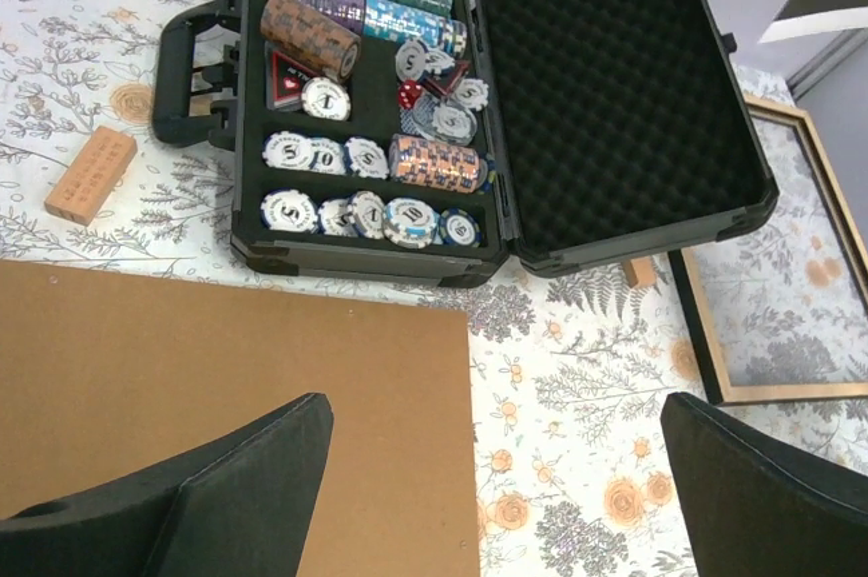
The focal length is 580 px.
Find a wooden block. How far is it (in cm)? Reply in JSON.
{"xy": [90, 179], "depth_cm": 39.4}
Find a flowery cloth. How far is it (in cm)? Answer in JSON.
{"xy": [582, 357], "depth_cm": 52.9}
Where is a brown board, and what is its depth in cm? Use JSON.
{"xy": [110, 367], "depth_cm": 36.6}
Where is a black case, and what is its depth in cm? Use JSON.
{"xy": [621, 146], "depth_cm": 49.0}
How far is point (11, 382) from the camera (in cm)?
34.2
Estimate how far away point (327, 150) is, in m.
0.45
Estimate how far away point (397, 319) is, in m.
0.46
